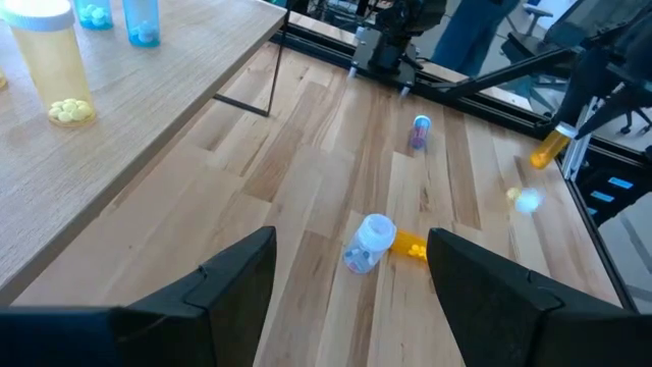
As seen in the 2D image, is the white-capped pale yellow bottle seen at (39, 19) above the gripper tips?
yes
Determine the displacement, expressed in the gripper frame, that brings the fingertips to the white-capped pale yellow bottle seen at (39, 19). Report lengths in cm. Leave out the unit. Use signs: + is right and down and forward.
[-14, -8, +6]
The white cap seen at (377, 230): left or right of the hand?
right
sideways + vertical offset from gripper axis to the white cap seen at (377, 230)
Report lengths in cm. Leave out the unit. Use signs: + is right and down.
[+4, +9]
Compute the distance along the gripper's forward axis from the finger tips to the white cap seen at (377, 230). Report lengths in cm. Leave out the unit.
18
